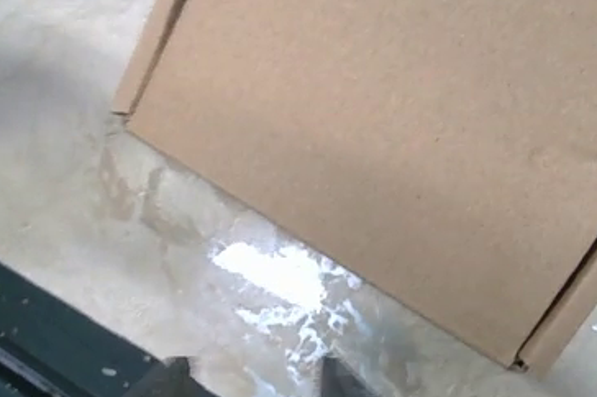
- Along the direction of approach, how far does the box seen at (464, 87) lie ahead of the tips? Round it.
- approximately 3 cm
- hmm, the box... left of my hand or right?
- right
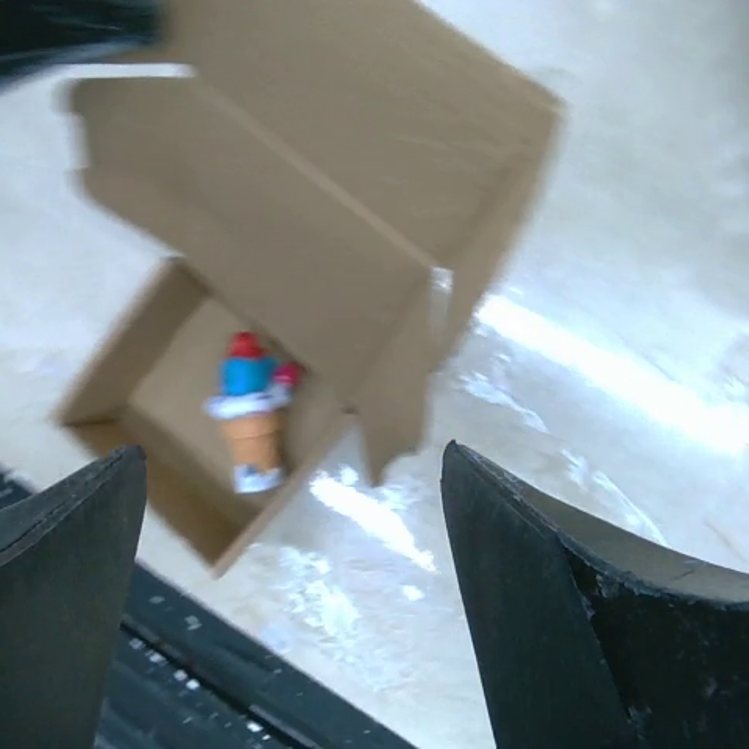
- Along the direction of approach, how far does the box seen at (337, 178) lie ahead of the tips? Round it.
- approximately 8 cm
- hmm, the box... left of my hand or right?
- right
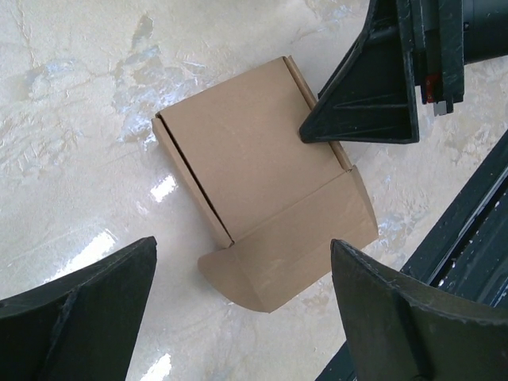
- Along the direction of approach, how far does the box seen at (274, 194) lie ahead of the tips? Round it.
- approximately 6 cm
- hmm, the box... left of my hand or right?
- right
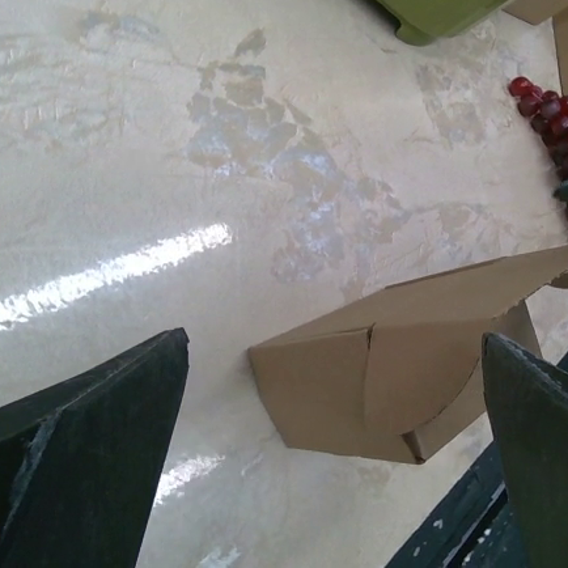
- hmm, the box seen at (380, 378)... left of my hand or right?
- right
